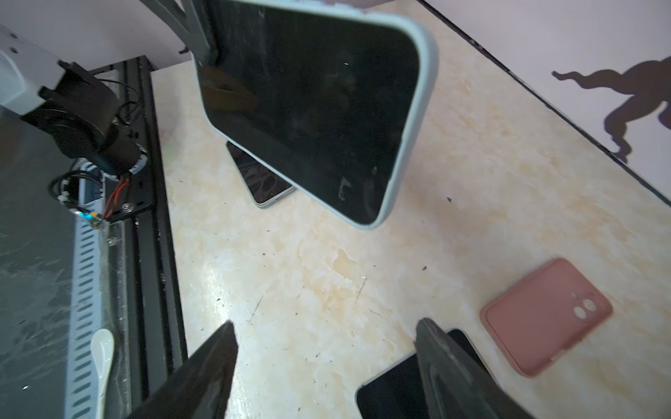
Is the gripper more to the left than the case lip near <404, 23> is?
Yes.

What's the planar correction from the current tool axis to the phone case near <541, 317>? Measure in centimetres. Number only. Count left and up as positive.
-26.5, -16.2

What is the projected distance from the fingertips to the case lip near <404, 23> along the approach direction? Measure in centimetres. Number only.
1.6

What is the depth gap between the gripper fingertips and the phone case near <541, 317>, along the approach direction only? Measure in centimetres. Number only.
14.0

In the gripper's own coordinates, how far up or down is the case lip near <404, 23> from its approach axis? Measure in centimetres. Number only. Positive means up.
10.0

